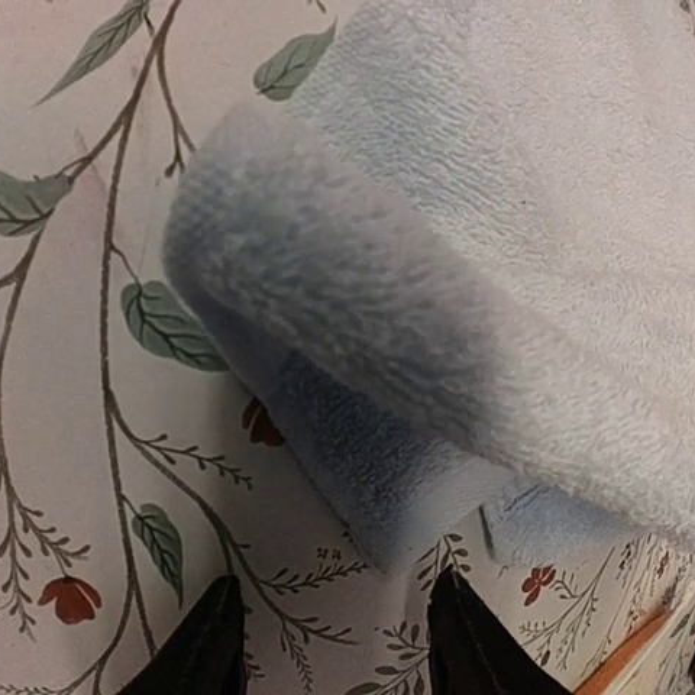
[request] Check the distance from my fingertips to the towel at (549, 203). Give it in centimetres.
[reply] Approximately 11.0 cm.
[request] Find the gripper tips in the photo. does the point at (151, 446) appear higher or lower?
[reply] The point at (151, 446) is higher in the photo.
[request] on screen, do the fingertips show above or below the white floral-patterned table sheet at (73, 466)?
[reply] The fingertips appear below the white floral-patterned table sheet at (73, 466) in the frame.
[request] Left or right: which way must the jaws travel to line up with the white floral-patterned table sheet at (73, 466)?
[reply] The white floral-patterned table sheet at (73, 466)? left.
